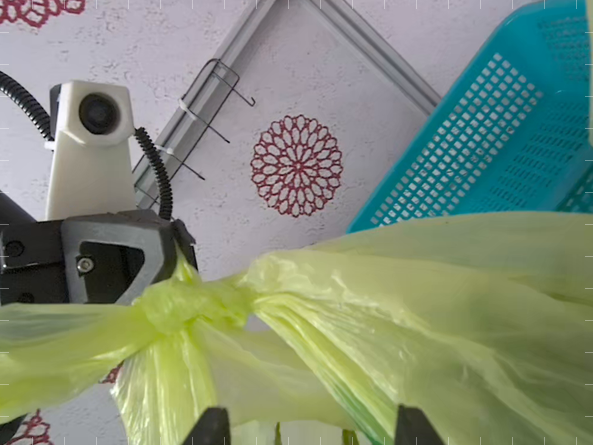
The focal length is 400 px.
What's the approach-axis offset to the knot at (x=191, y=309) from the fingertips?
The along-axis distance from the fingertips to the knot at (x=191, y=309) works out to 5 cm.
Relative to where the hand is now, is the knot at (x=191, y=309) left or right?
To center on the knot at (x=191, y=309), the arm must translate left.
